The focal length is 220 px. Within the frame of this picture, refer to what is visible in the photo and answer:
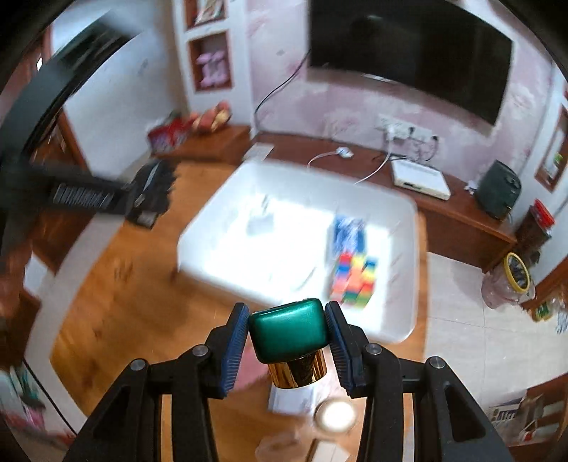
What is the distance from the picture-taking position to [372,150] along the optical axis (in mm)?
1114

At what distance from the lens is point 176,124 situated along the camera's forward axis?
0.888 meters

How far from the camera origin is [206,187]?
46.4 cm

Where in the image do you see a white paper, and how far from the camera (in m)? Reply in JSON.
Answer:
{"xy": [288, 402], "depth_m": 0.212}

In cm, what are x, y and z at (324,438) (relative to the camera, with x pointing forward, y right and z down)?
(19.6, 4.6, 23.1)

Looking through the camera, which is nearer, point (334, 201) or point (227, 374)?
point (227, 374)

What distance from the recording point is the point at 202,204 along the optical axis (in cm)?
43.1

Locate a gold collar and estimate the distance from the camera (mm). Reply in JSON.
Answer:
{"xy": [297, 373], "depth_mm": 102}

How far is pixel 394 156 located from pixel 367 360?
1289mm

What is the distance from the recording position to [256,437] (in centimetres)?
19.7

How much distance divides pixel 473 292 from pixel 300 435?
1.337 meters

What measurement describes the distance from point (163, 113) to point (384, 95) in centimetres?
222.4

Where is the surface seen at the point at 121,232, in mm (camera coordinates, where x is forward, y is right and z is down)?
(391, -373, -42)

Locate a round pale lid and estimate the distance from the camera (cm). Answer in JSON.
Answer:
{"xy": [336, 414], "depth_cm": 20.2}

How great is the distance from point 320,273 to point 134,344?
31.9 cm

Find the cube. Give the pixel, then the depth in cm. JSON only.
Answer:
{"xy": [355, 279], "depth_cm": 26.6}

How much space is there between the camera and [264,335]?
0.336 feet

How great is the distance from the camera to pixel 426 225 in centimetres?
96.6

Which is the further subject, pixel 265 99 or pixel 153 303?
pixel 265 99

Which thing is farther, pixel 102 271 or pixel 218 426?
pixel 102 271

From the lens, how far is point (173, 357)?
0.255 meters
